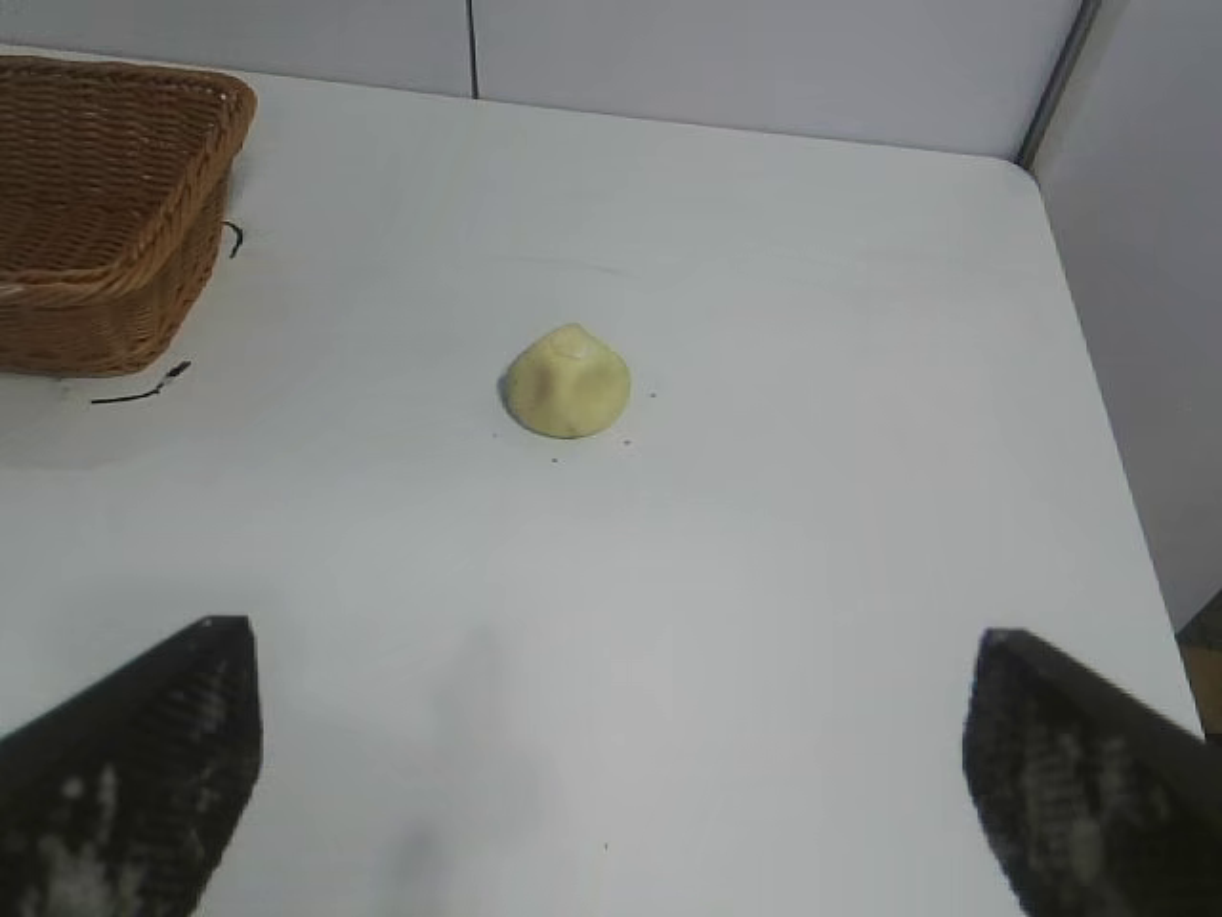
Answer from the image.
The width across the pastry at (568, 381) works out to 57 mm.
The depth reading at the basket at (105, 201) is 579 mm.
